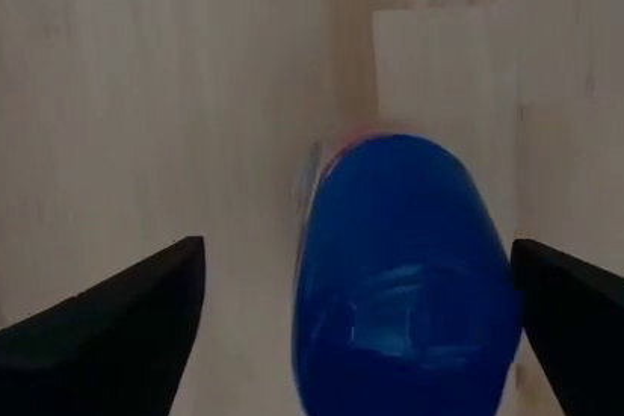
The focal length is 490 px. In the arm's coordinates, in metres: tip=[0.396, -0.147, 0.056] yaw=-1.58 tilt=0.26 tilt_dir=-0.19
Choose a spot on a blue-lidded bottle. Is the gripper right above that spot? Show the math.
Blue-lidded bottle: at (404, 288)
Where the gripper would land: (368, 264)
Error right in the image ~ 0.002 m
Error up in the image ~ 0.004 m
Image right, in the arm's axes = (cos(yaw), sin(yaw)) = (cos(-1.58), sin(-1.58)) = (-0.009, -1.000)
Image up, in the arm's axes = (-sin(yaw), cos(yaw)) = (1.000, -0.009)
Move = error right * image right + error up * image up = 0.002 * (-0.009, -1.000) + 0.004 * (1.000, -0.009) = (0.004, -0.002) m
Target = tip + move = (0.396, -0.147) + (0.004, -0.002) = (0.400, -0.149) m
Length of the move = sqrt(0.004**2 + (-0.002)**2) = 0.004 m
Lined up (within 0.02 m)? 0.004 < 0.02, so yes
